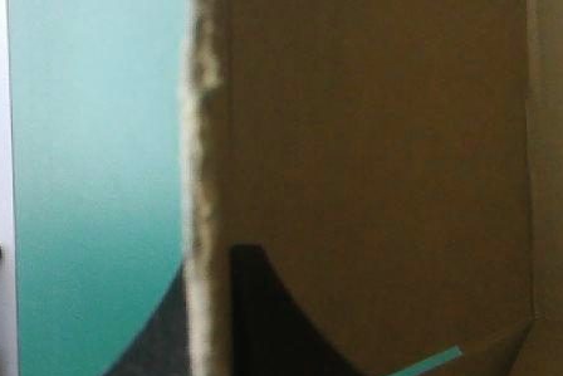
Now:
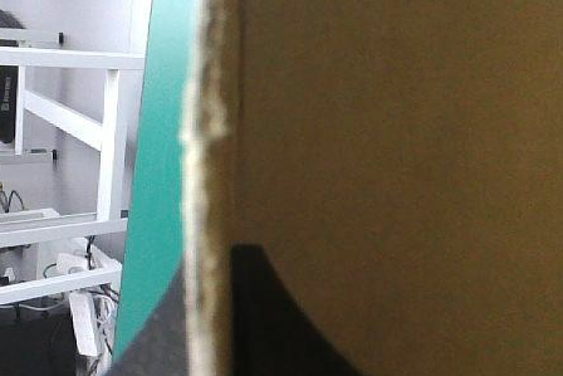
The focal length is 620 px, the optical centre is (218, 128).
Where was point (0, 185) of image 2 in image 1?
out of view
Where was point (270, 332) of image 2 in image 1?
on the gripper
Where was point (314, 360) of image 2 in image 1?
on the gripper
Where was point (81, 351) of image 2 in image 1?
out of view
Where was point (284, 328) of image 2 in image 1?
on the gripper
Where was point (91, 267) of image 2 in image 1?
out of view
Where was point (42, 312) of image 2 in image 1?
out of view
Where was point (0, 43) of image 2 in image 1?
out of view
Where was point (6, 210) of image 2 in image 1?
out of view
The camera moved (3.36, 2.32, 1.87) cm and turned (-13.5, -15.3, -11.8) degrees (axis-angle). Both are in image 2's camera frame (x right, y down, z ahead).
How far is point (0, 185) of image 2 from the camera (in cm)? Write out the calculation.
Match in image 1: out of view, so can't triangulate
Depth ≈ 364.5 cm
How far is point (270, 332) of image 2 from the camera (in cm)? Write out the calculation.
Match in image 1: it moves with the camera, so can't triangulate
Depth ≈ 8.5 cm
